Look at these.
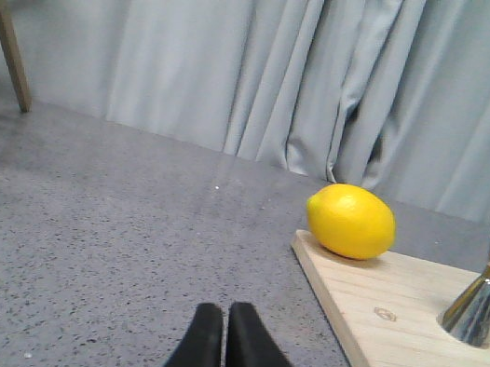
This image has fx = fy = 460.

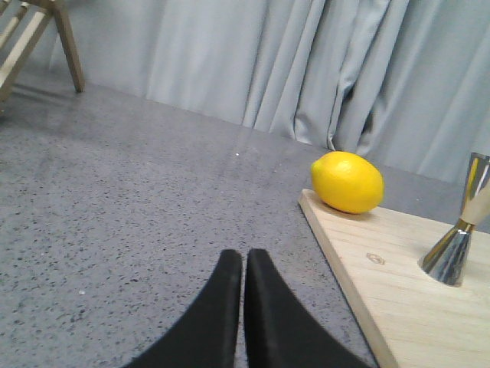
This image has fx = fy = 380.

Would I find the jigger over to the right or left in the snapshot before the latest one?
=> right
